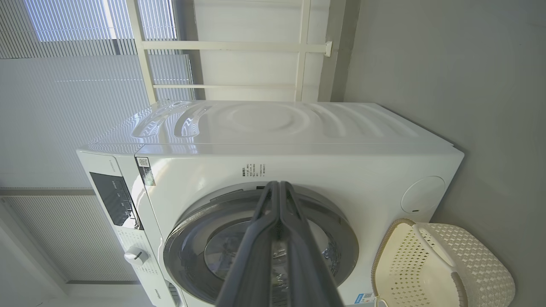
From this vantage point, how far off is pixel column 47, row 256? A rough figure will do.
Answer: Estimated at 78 inches.
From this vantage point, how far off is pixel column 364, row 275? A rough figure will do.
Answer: Estimated at 24 inches.
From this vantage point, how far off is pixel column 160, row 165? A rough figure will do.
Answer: Estimated at 16 inches.
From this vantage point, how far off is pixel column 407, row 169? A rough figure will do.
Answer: Estimated at 17 inches.
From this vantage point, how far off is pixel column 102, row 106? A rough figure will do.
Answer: Estimated at 53 inches.
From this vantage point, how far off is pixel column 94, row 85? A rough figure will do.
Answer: Estimated at 50 inches.
